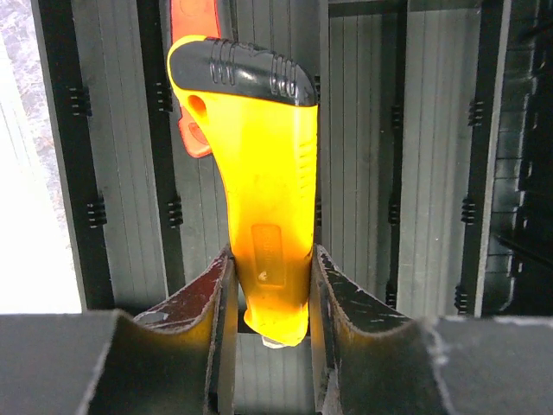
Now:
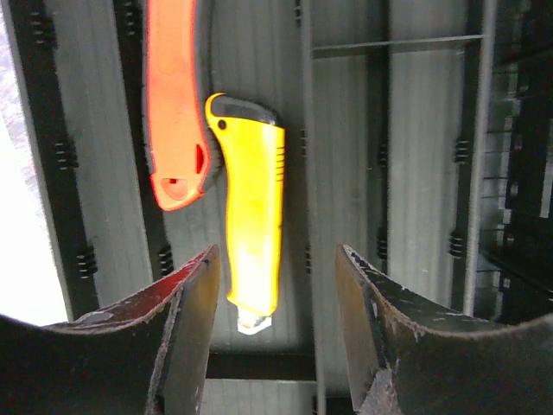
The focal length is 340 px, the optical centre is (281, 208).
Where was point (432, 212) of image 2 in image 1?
[445, 177]
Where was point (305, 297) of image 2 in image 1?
hidden
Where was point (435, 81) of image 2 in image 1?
[451, 42]
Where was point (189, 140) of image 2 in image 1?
hidden
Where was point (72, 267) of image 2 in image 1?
[81, 217]
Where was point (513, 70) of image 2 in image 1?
[530, 47]
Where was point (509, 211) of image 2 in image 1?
[522, 193]
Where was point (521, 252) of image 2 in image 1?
[535, 234]
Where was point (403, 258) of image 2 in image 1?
[415, 225]
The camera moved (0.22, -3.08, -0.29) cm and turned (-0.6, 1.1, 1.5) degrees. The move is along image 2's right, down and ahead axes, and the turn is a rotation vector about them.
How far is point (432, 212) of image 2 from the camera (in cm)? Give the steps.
In image 1: (445, 177)
Lens distortion: small
With the camera's turn undone = (445, 177) rotated by (0.6, -1.1, -1.5) degrees = (436, 170)
Shift in y = 170 − 212 = -42 px
Pixels from centre = 170 − 208 = -38 px
Depth = (focal length × move down − pixels from centre × move ahead) ÷ shift = (340 × (-3.08) − (-38) × (-0.29)) ÷ (-42) = (-1047.2 − 11.02) ÷ (-42) = -1058.22 ÷ (-42) = 25.2 cm
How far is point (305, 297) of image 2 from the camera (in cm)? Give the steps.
In image 1: hidden, so can't triangulate
Estimated depth ≈ 21.4 cm
